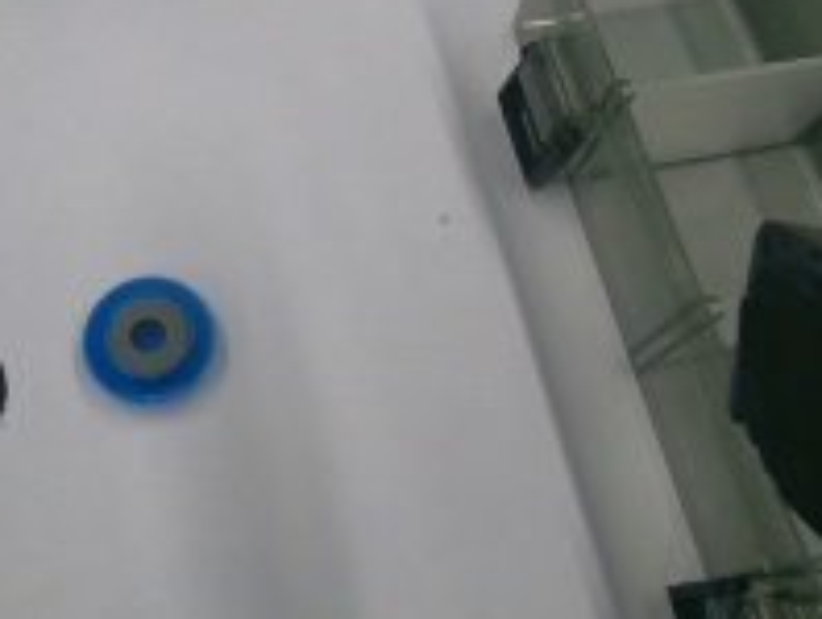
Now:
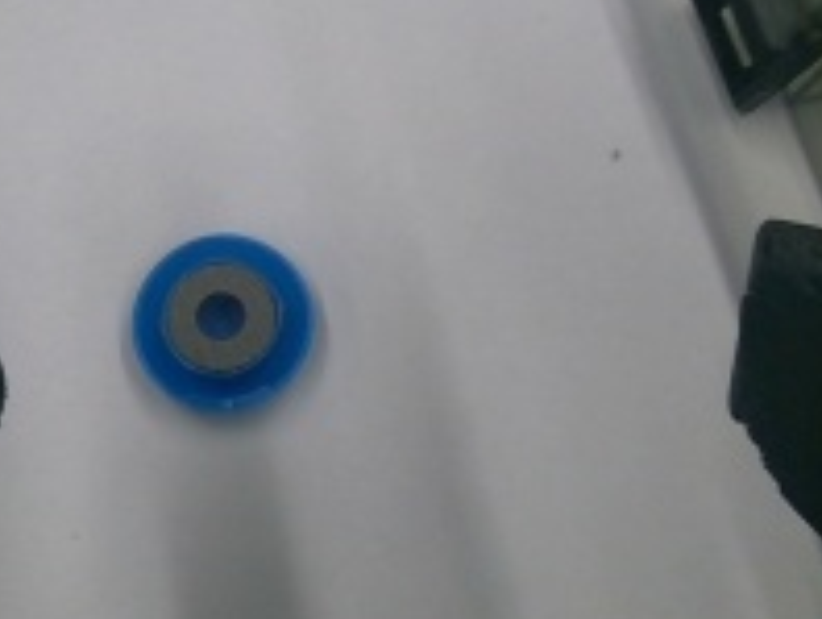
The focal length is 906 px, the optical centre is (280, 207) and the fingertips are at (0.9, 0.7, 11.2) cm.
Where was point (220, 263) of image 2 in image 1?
[149, 297]
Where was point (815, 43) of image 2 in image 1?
[567, 142]
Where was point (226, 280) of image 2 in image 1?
[152, 309]
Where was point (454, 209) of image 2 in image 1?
[324, 259]
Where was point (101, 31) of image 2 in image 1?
[62, 114]
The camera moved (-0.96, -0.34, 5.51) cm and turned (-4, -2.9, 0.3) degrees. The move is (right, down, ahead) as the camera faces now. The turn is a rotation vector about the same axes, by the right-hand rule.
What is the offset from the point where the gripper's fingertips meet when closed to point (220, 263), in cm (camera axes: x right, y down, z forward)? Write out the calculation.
In image 1: (149, 297)
Lens distortion: small
Corrected for the turn = (149, 297) rotated by (4, 2.9, -0.3) degrees = (196, 234)
Parallax in y = 234 - 263 = -29 px
Pixels from centre = 234 - 207 = 27 px
Depth = (focal length * move down - pixels from centre * move ahead) / parallax = (906 * (-0.34) - 27 * 5.51) / (-29) = (-308.04 - 148.77) / (-29) = -456.81 / (-29) = 15.8 cm
Right of the camera = (x - centre x) * depth / focal length = (220 - 280) * 15.8 / 906 = -1.0 cm
Down from the camera = (y - centre y) * depth / focal length = (263 - 207) * 15.8 / 906 = 1.0 cm
Offset = (right, down, depth) - fingertips = (-1.0, 1.0, 15.8) - (0.9, 0.7, 11.2) = (-1.9, 0.3, 4.6) cm
Between the fingers? no
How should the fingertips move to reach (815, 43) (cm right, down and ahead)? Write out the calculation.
In image 1: (567, 142)
Lens distortion: small
Corrected for the turn = (567, 142) rotated by (4, 2.9, -0.3) degrees = (620, 75)
Parallax in x = 620 - 815 = -195 px
Pixels from centre = 620 - 280 = 340 px
Depth = (focal length * move right - pixels from centre * move ahead) / parallax = (906 * (-0.96) - 340 * 5.51) / (-195) = (-869.76 - 1873.4) / (-195) = -2743.16 / (-195) = 14.1 cm
Right of the camera = (x - centre x) * depth / focal length = (815 - 280) * 14.1 / 906 = 8.3 cm
Down from the camera = (y - centre y) * depth / focal length = (43 - 207) * 14.1 / 906 = -2.6 cm
Offset = (right, down, depth) - fingertips = (8.3, -2.6, 14.1) - (0.9, 0.7, 11.2) = (7.4, -3.3, 2.9) cm
Between the fingers? no
